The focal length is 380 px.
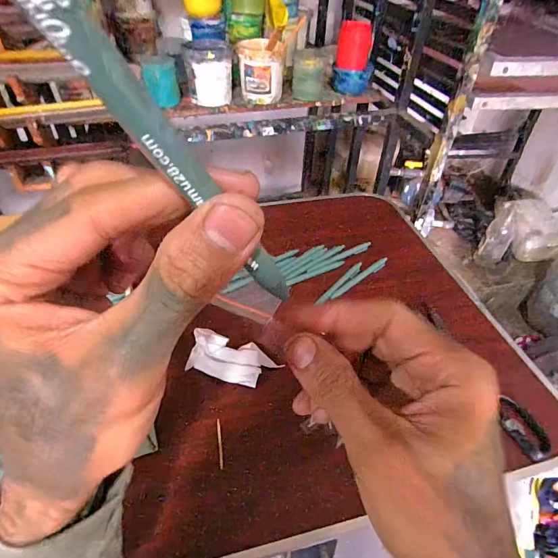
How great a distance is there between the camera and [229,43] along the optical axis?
3.240ft

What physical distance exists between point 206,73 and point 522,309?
1261 mm

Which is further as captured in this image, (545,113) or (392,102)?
(545,113)

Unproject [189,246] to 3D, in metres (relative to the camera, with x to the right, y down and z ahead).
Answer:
(-0.026, -0.009, 0.111)

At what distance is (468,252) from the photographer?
1.459 meters

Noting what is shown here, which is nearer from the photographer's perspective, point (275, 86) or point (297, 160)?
point (275, 86)

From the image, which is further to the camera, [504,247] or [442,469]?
[504,247]

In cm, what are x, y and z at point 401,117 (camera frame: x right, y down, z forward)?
(31.5, -41.6, 96.8)

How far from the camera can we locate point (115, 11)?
40.48 inches

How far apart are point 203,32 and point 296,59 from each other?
253 mm

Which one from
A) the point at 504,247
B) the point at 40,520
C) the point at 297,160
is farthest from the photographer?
the point at 297,160

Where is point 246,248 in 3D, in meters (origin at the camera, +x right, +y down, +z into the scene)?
(-0.010, -0.010, 0.117)

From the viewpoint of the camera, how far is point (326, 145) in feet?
4.934

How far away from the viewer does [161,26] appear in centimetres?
116.3

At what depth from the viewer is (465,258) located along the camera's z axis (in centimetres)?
145.7

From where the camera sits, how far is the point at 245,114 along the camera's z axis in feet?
2.964

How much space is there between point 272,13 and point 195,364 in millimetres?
905

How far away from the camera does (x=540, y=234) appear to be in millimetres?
1335

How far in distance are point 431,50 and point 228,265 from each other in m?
0.964

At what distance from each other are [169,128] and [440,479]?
3.035 feet

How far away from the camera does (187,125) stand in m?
0.899

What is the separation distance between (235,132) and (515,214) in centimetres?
103.2

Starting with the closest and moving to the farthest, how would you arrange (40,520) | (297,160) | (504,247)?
(40,520)
(504,247)
(297,160)
